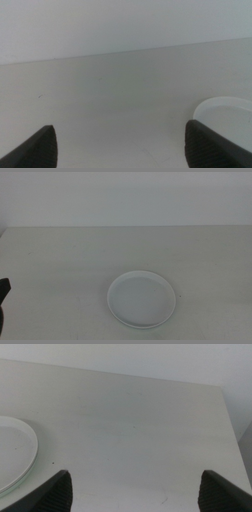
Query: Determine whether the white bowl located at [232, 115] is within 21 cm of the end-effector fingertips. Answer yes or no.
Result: No
